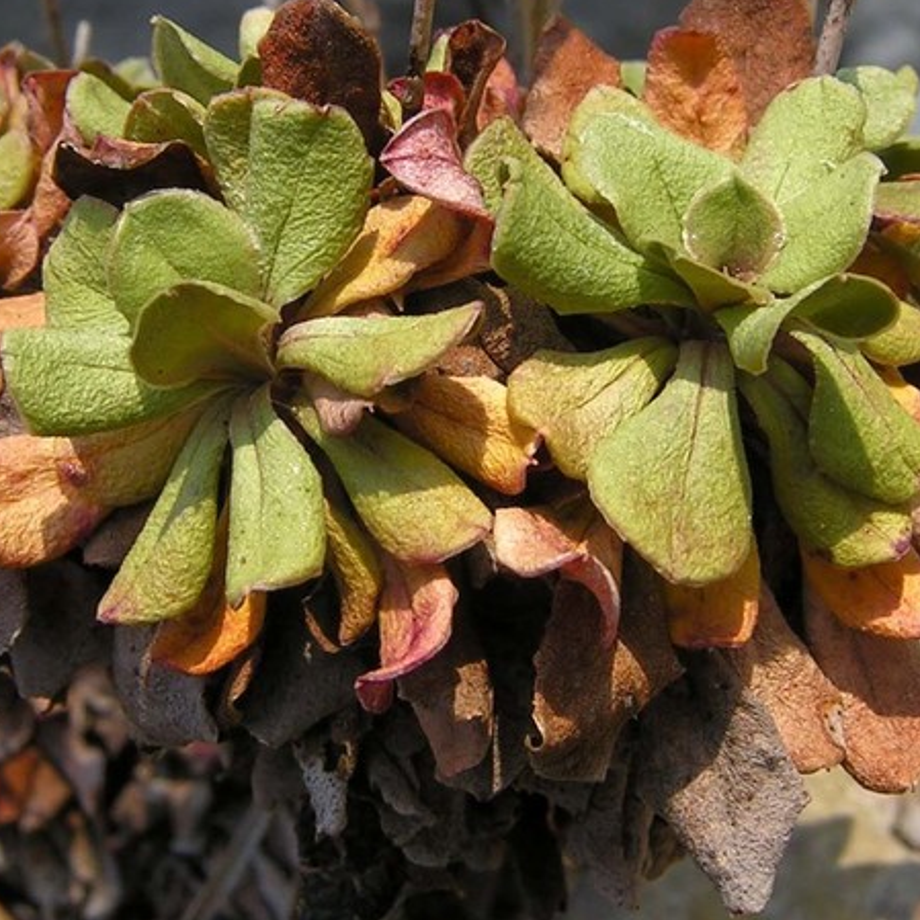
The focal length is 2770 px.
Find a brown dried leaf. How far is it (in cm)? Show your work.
Location: (597, 675)
Endpoints: (556, 777), (642, 564)
Size in pixels = √((642 - 556)² + (777 - 564)²) = 230 px
Real size ≈ 1.3 cm
Depth = focal length · real size / size in pixels = 2770 · 1.3 / 230 = 15.7 cm
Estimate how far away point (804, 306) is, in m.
0.160
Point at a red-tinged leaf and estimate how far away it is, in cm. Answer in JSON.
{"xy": [877, 701], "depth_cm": 16.8}
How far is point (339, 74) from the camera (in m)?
0.171
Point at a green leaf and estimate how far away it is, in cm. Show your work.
Location: (681, 474)
Endpoints: (675, 582), (689, 343)
Size in pixels = √((689 - 675)² + (582 - 343)²) = 239 px
Real size ≈ 1.4 cm
Depth = focal length · real size / size in pixels = 2770 · 1.4 / 239 = 16.2 cm
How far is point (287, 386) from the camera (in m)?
0.166
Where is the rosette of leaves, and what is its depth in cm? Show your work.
Location: (763, 349)
Endpoints: (664, 35), (904, 785)
Size in pixels = √((904 - 664)² + (785 - 35)²) = 787 px
Real size ≈ 4.7 cm
Depth = focal length · real size / size in pixels = 2770 · 4.7 / 787 = 16.5 cm
